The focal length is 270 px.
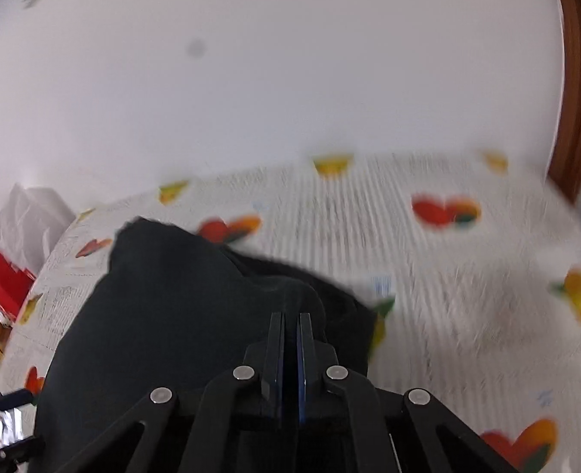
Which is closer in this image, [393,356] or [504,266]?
[393,356]

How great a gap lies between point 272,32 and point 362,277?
0.984 ft

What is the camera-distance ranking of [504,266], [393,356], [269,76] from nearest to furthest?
[393,356] < [504,266] < [269,76]

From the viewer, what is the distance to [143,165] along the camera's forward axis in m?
0.398

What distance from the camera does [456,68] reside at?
25.1 cm

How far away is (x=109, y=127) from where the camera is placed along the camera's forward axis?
1.123 ft

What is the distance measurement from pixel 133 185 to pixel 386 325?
1.527ft

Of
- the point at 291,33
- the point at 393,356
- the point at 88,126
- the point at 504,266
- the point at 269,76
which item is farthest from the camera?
the point at 88,126

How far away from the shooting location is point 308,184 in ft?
1.112

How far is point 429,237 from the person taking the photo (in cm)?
23.8

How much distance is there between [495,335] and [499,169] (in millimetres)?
270

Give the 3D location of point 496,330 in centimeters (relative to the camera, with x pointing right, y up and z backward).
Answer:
(16.6, -7.2, -15.5)

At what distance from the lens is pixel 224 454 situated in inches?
1.76

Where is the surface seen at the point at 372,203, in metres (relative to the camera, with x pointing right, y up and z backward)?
(0.092, 0.038, -0.289)

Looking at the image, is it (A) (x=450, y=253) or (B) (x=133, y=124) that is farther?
(B) (x=133, y=124)

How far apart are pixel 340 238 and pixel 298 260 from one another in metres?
0.048

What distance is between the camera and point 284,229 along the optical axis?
0.940ft

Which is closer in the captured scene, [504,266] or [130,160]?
[504,266]

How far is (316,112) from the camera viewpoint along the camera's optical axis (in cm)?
32.9

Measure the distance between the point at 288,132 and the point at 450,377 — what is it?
13.50 inches

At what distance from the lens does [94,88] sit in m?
0.290

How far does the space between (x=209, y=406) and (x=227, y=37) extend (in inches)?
14.32

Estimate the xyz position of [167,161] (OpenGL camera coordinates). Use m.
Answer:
(-0.201, 0.126, -0.392)
